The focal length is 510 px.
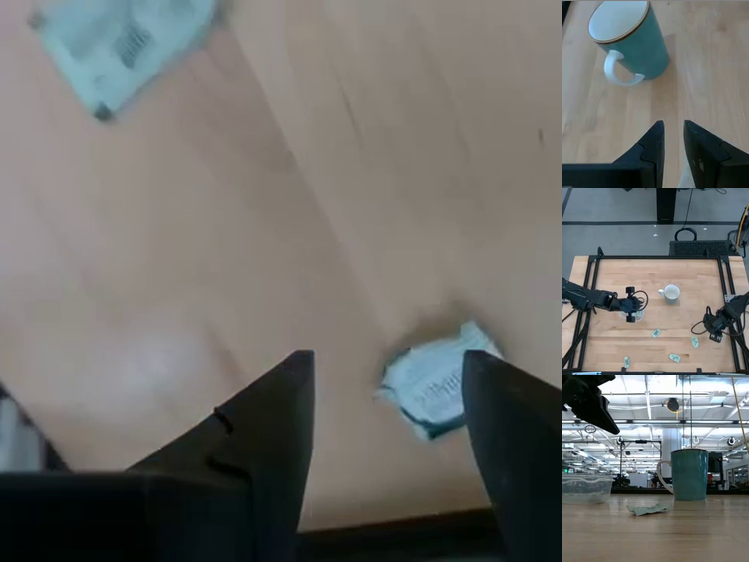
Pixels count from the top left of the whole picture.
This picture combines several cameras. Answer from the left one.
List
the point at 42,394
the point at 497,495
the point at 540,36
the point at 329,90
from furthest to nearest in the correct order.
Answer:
the point at 42,394 > the point at 329,90 > the point at 540,36 > the point at 497,495

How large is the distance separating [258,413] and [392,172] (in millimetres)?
97

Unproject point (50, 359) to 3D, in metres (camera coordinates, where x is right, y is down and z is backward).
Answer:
(-0.105, 0.036, -0.243)

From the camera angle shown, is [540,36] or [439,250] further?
[439,250]

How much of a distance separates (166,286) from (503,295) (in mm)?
123

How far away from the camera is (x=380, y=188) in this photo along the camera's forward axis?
0.496ft

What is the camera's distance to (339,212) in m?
0.16

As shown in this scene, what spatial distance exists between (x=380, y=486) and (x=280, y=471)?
149mm

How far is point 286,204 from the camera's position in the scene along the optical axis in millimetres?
165

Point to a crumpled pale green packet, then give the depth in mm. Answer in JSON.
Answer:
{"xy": [434, 383], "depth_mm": 170}

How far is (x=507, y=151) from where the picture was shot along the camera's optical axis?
13.3 centimetres

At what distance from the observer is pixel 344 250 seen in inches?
6.49

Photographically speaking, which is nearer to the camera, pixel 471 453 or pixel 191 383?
pixel 471 453

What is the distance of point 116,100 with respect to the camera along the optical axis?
6.80 inches

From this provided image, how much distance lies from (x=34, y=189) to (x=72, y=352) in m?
0.07

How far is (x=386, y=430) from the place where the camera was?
19.0 cm

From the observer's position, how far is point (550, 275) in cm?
14.3

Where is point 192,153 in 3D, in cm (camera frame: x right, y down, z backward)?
(-2.9, -4.2, -17.0)
